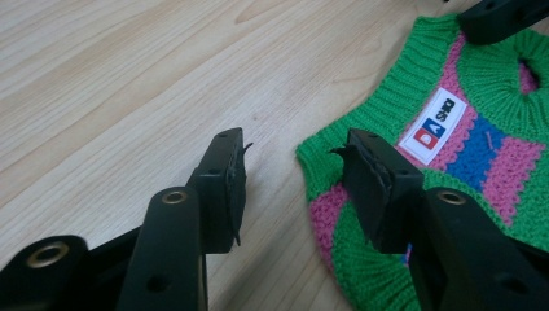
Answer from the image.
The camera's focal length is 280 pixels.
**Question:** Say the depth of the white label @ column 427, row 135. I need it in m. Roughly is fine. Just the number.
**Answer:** 0.12

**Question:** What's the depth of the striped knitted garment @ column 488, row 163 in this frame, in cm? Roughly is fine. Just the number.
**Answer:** 12

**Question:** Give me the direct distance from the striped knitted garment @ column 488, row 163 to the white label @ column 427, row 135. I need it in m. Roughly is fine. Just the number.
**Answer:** 0.03

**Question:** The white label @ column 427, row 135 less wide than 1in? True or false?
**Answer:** true

